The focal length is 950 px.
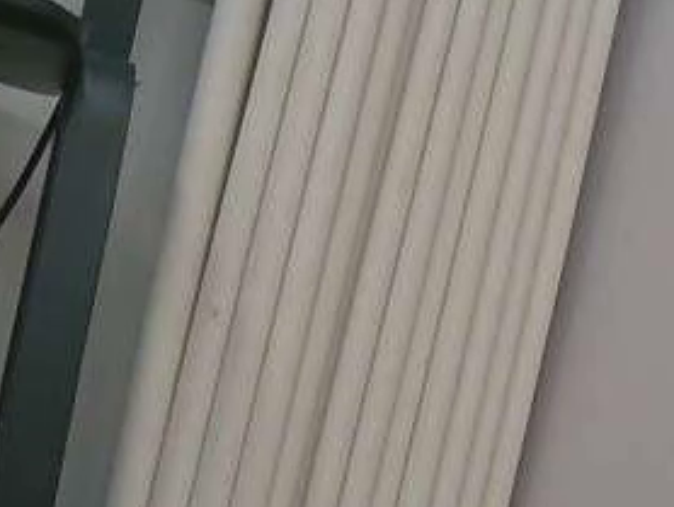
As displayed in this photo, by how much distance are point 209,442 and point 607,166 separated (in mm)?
442

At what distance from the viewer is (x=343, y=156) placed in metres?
0.785

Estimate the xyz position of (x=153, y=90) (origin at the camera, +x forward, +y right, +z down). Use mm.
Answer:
(877, -164, -144)

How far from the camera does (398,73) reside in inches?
31.61

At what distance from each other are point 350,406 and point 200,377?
0.432 feet

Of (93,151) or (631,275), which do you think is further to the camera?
(631,275)

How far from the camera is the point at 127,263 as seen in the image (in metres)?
0.872

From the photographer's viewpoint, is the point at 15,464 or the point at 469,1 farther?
the point at 469,1

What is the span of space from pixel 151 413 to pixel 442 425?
0.255 m

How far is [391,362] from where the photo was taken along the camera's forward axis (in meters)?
0.809

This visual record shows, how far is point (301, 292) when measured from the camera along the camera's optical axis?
775 mm

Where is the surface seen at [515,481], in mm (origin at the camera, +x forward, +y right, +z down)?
(888, 170, 219)

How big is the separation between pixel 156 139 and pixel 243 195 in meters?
0.157

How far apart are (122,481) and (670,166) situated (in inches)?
20.75

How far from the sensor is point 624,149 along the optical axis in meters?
0.870

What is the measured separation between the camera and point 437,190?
32.15 inches

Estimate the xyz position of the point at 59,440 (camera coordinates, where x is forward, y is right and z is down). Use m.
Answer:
(0.570, -0.168, 0.114)

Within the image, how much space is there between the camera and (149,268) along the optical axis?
878 millimetres

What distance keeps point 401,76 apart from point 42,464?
0.430 metres

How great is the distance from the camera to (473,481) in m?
0.845
